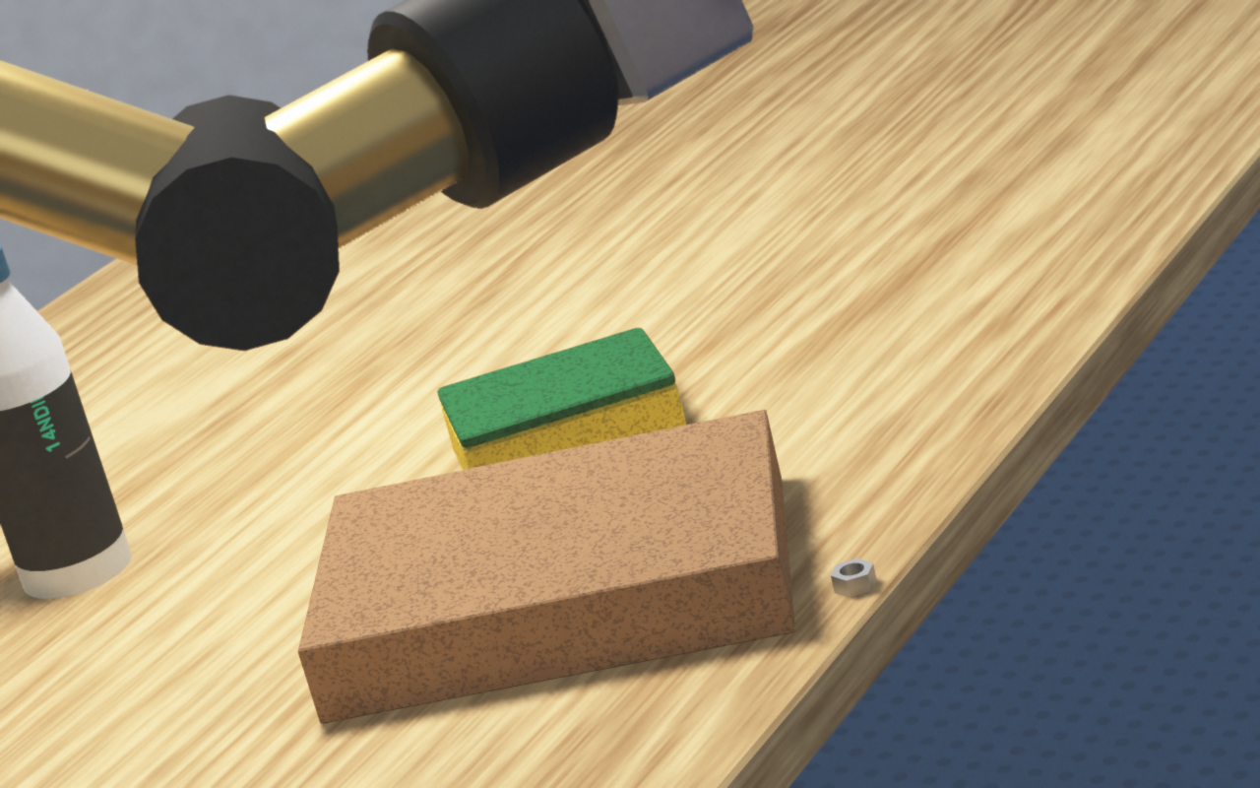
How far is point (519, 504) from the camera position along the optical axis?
123.6 cm

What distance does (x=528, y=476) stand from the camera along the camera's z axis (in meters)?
1.261

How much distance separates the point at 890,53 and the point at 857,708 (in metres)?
1.227

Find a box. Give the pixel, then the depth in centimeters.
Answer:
(549,567), 117.5 centimeters

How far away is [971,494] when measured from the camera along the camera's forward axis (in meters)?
1.232

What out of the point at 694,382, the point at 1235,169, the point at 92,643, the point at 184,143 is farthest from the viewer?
the point at 1235,169

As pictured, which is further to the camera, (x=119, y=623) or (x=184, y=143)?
(x=119, y=623)

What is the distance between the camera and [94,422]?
1535 millimetres

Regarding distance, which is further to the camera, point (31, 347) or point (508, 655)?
point (31, 347)

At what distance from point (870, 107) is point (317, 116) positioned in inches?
35.41

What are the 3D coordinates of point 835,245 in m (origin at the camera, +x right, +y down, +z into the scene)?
(0.110, -0.079, 1.525)

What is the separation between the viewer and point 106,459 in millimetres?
1484

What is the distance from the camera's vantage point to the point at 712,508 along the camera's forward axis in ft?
3.907

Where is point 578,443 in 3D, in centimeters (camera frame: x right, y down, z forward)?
(-2.4, 2.3, 133.4)

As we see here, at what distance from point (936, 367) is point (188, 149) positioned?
594 millimetres

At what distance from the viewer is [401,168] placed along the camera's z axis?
85.7cm

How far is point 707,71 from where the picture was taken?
1.851 meters

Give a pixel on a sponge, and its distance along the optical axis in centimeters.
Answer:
[562, 401], 133.2 centimeters

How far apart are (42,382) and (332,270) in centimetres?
50.9
